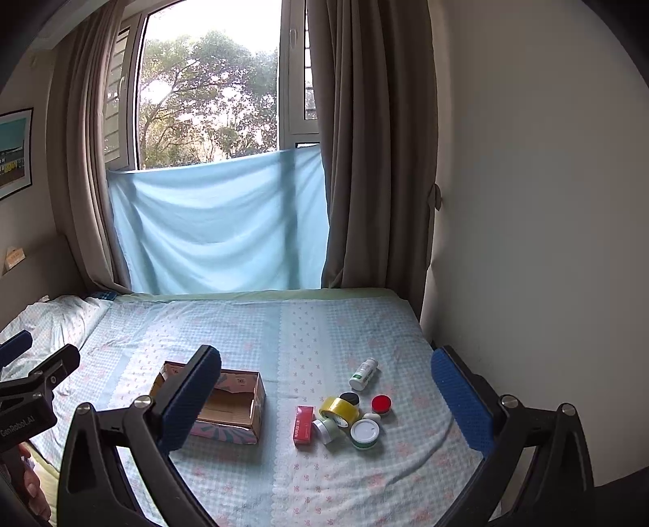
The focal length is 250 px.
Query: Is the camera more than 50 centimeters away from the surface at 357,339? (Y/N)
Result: Y.
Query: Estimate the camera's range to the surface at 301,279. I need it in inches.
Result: 54.4
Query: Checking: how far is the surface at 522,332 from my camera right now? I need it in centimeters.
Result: 52.4
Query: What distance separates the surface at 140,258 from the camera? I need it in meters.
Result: 1.231
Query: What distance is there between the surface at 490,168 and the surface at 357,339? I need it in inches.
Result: 29.3
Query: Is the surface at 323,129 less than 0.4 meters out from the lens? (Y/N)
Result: N.
